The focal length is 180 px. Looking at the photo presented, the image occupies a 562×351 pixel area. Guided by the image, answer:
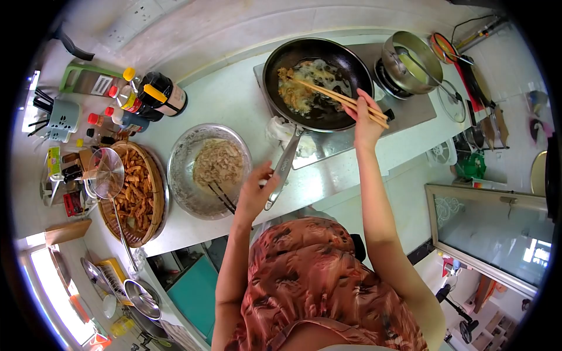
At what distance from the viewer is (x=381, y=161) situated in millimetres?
566

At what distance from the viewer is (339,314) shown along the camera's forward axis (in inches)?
7.39

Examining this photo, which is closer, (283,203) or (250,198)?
(250,198)

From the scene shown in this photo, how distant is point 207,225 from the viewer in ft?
1.861

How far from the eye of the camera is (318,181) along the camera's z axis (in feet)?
1.924

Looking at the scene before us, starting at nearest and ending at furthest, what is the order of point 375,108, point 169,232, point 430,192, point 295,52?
point 375,108, point 295,52, point 169,232, point 430,192

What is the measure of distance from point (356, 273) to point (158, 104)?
0.682m

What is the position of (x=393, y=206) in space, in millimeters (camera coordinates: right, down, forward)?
(916, 243, 1319)

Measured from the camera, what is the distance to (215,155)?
0.527 metres

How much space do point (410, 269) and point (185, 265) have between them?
124.5 cm

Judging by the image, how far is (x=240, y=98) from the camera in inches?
21.90

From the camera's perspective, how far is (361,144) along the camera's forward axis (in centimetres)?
33.4

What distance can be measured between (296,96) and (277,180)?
0.272 meters

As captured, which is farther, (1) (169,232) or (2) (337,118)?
(1) (169,232)

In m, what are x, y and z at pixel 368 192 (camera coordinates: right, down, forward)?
(0.171, 0.031, 0.345)

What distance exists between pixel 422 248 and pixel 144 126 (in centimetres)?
227.6

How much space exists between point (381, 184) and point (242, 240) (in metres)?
0.303

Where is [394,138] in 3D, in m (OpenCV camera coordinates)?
(0.394, -0.141, 0.558)

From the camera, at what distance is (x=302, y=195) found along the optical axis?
0.575 meters

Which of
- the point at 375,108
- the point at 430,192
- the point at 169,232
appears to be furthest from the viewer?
the point at 430,192

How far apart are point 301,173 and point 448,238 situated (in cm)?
164.6

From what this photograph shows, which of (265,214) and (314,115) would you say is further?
(265,214)

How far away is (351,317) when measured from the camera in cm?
17.7
